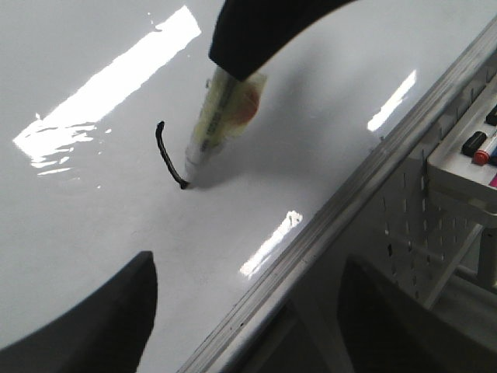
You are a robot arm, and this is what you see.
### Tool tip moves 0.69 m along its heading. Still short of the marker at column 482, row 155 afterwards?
No.

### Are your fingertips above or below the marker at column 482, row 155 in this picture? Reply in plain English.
The fingertips appear below the marker at column 482, row 155 in the picture.

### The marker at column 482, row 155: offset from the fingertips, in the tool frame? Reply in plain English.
The TCP reaches the marker at column 482, row 155 after a tool-frame translation of 0.272 m to the right, 0.067 m down and 0.319 m forward.

